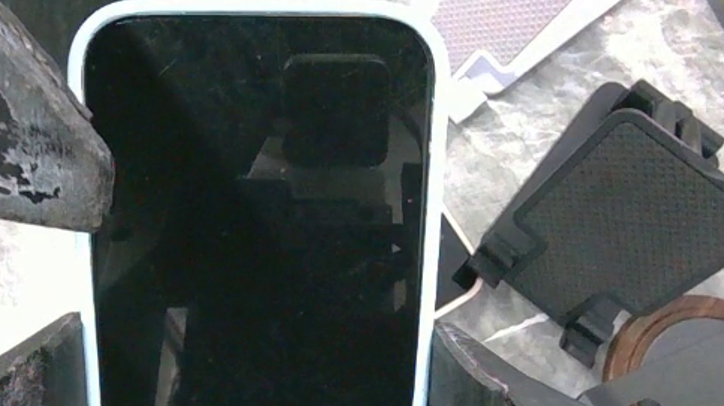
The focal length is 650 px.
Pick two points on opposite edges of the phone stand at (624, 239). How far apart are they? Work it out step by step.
Physical span ~ 11.6 cm
Opposite edges: (561, 322), (710, 129)
Span in the image = sqrt((710 - 561)**2 + (322 - 129)**2) = 244 px
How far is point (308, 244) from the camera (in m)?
0.133
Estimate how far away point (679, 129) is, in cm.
28.8
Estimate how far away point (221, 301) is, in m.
0.136
